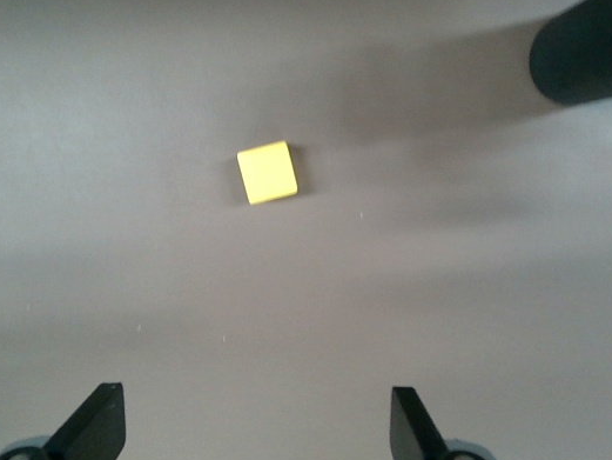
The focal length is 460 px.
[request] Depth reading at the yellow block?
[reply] roughly 44.3 cm
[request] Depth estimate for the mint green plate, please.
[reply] I can't answer that: there isn't a mint green plate in the photo.
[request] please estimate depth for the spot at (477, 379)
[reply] roughly 53.5 cm
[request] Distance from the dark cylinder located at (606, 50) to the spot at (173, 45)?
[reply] roughly 39.1 cm
